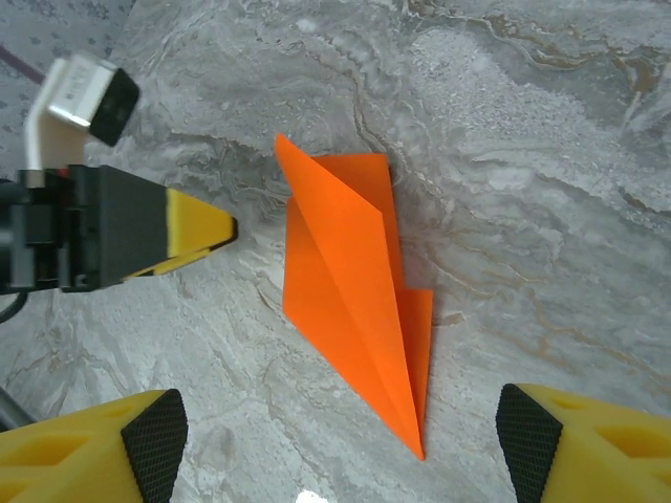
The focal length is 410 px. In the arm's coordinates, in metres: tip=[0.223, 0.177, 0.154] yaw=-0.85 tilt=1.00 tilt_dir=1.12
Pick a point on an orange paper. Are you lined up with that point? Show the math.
Orange paper: at (348, 301)
Spot straight below the gripper: (490, 424)
Error right in the picture: about -0.062 m
Error up in the picture: about 0.069 m
Picture right, in the arm's axes = (cos(yaw), sin(yaw)) = (cos(-0.85), sin(-0.85)) = (0.660, -0.751)
Picture up, in the arm's axes = (-sin(yaw), cos(yaw)) = (0.751, 0.660)
Move = error right * picture right + error up * picture up = -0.062 * (0.660, -0.751) + 0.069 * (0.751, 0.660) = (0.011, 0.092) m
Goal = tip + move = (0.223, 0.177) + (0.011, 0.092) = (0.234, 0.269) m
Length of the move = sqrt(0.011^2 + 0.092^2) = 0.093 m
Lined up (within 0.02 m)? 0.093 >= 0.02, so no
